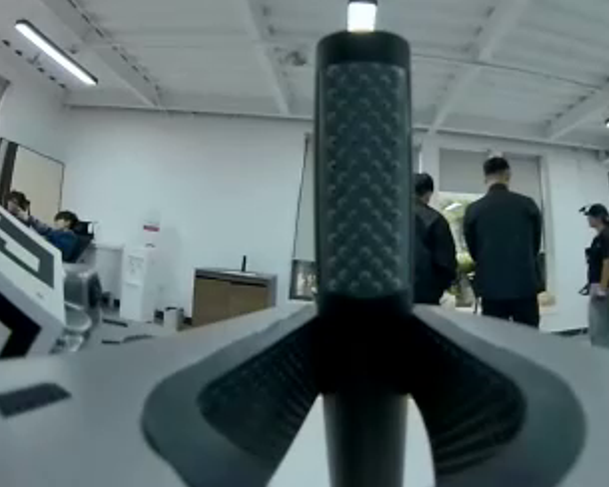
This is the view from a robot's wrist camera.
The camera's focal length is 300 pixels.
Of the two, the spot at (150, 318) and the spot at (174, 6), which is closest to the camera?
=> The spot at (174, 6).
the depth at the spot at (158, 176)?
=> 3.79 meters.
How much farther from the camera is the spot at (434, 136) than the spot at (488, 268)?
=> 1.74 meters.
